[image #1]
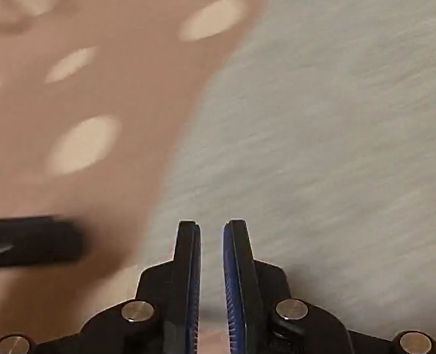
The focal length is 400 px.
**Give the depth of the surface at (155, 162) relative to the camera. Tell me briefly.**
Around 307mm.

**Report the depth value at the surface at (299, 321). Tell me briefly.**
Roughly 80mm from the viewpoint.

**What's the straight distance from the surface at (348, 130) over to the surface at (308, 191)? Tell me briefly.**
approx 42mm

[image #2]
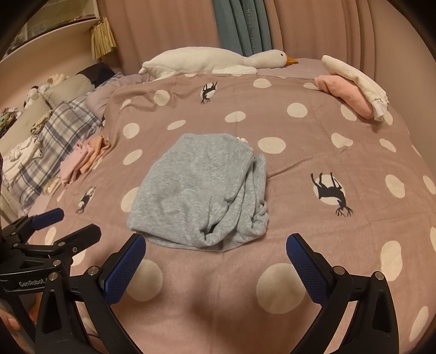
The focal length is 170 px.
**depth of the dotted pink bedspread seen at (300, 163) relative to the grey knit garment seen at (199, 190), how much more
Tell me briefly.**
Something like 54mm.

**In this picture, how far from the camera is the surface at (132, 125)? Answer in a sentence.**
The camera is 559mm from the surface at (132, 125).

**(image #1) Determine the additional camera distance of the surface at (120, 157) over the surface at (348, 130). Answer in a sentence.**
That's about 114mm.

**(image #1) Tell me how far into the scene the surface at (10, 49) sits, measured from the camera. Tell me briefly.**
533mm or so.

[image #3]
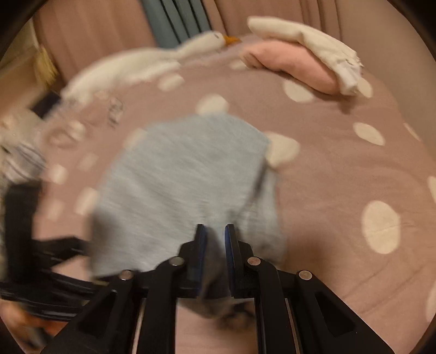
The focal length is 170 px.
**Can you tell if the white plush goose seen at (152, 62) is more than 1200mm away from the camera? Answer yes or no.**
No.

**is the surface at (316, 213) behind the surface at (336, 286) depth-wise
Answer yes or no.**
Yes.

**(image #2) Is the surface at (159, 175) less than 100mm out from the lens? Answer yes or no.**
No.

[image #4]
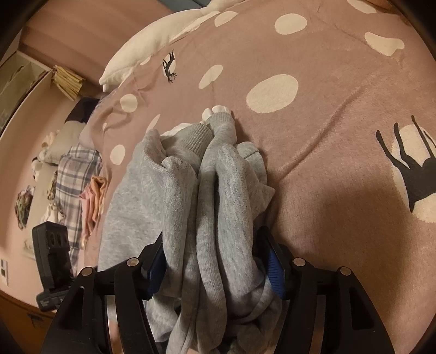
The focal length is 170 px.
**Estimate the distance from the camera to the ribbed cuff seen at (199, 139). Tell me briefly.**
140mm.

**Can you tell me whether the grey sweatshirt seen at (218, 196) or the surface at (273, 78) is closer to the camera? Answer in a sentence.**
Pretty sure it's the grey sweatshirt seen at (218, 196).

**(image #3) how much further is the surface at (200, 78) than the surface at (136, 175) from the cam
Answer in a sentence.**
It's 182mm farther away.

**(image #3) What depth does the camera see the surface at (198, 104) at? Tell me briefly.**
Close to 328mm.

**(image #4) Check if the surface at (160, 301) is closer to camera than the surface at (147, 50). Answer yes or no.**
Yes.

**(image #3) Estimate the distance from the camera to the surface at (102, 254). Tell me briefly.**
124mm from the camera.

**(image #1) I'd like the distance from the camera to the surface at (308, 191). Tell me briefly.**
Roughly 207mm.

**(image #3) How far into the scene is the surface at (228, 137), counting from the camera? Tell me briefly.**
165mm, roughly.

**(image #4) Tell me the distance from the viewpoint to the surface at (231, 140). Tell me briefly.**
143mm.

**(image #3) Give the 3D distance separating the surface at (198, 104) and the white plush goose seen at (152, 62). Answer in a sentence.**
I'd say 408mm.

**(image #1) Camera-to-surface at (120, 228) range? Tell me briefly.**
Close to 277mm.

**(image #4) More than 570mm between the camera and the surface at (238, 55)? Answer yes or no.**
No.

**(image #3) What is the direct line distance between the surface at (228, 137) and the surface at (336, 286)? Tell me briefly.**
Approximately 188mm.

